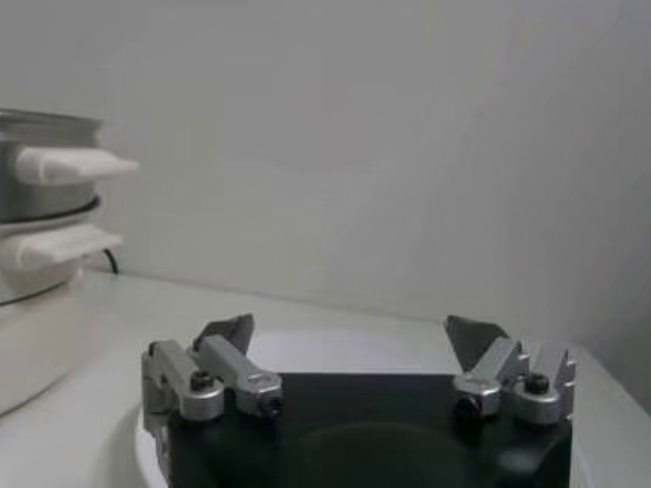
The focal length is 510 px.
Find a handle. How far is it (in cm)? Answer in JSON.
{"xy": [47, 166], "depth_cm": 33.5}
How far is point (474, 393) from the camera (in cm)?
14.8
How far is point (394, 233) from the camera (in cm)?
66.2
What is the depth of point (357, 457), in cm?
12.5
